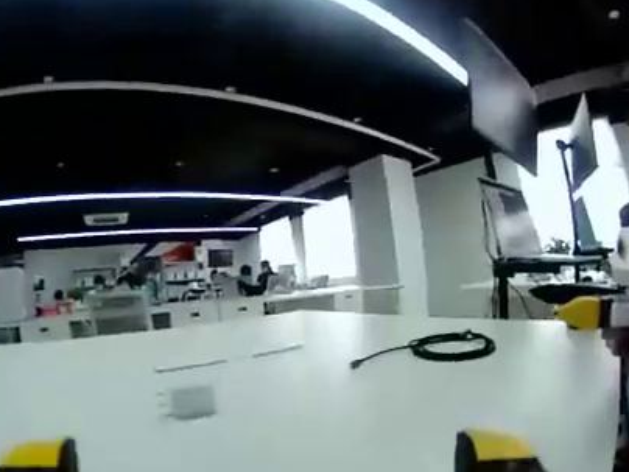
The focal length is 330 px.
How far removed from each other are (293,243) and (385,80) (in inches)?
148.40

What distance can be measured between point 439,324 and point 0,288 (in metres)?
2.693

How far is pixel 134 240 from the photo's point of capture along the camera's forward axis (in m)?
5.570

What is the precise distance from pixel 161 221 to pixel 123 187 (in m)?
1.364

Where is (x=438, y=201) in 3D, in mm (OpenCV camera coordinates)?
(2116, -631, 5310)

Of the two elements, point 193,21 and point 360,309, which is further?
point 360,309

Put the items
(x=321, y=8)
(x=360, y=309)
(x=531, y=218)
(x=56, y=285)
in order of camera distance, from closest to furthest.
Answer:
(x=531, y=218) → (x=321, y=8) → (x=360, y=309) → (x=56, y=285)

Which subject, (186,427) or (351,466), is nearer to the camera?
(351,466)

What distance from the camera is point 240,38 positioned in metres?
2.282

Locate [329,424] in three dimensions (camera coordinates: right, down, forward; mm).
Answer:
(19, 173, 269)

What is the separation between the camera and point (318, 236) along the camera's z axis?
20.610 feet

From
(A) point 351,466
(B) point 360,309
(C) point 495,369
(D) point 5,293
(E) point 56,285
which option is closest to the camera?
(A) point 351,466

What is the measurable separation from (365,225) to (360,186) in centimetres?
61.7

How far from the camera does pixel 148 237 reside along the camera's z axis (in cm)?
569.2

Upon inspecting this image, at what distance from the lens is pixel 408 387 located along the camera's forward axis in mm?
354

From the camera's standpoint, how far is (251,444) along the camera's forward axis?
0.759 feet

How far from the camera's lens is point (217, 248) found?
6.175m

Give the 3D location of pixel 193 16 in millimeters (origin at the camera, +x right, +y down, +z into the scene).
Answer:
(-785, -1675, 1912)

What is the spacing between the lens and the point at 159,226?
18.598ft

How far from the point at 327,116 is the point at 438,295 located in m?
3.366

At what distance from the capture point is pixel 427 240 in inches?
214.17

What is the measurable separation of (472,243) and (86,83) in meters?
5.293

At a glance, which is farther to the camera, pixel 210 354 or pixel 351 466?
pixel 210 354
